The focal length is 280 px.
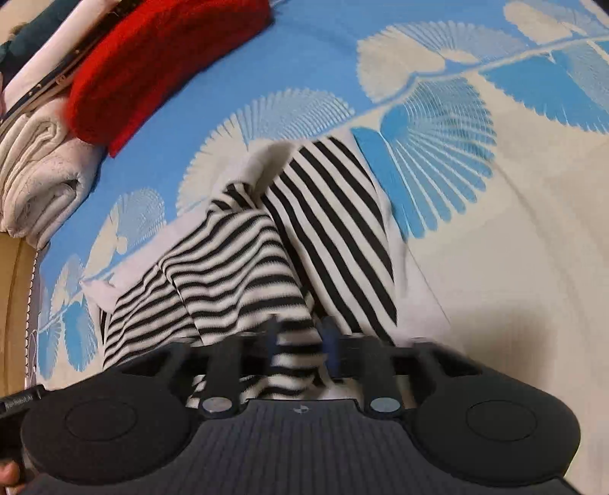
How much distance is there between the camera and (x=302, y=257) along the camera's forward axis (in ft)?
0.792

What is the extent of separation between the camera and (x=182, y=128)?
0.479m

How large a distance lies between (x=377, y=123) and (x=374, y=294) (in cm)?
18.9

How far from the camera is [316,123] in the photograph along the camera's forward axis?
12.67 inches

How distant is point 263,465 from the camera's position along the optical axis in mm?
41

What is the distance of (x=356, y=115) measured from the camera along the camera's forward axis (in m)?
0.298

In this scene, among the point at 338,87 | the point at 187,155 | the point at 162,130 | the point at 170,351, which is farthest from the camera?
the point at 162,130

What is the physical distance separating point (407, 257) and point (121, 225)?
497 millimetres

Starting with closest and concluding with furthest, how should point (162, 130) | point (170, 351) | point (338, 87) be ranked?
1. point (170, 351)
2. point (338, 87)
3. point (162, 130)

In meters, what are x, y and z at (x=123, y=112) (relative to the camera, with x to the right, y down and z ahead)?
(-0.453, -0.368, 0.548)

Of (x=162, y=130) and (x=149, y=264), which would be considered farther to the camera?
(x=162, y=130)

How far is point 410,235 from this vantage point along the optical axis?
228mm

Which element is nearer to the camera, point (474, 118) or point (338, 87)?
point (474, 118)

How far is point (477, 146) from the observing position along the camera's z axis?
0.220 meters

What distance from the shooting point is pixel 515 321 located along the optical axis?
6.59 inches

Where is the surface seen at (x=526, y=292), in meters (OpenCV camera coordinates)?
(0.174, 0.027, 0.169)

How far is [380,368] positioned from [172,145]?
538mm

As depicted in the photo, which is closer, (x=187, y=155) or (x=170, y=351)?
(x=170, y=351)

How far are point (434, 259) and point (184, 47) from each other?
0.657 m

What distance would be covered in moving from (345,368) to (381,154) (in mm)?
234

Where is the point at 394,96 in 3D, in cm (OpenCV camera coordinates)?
(10.8, -18.9, 28.2)

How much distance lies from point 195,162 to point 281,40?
313 mm

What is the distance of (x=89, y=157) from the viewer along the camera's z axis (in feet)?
1.969
